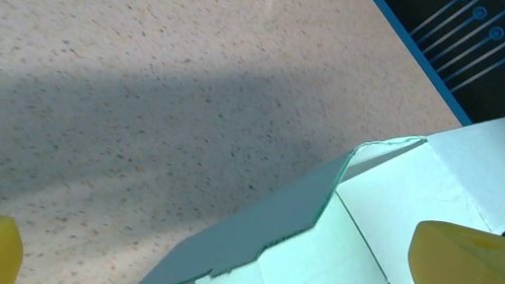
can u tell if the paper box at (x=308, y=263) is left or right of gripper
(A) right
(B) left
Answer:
A
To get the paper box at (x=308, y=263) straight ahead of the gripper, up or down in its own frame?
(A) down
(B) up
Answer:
A
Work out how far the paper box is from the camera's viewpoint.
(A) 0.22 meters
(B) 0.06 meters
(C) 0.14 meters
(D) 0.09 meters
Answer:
A
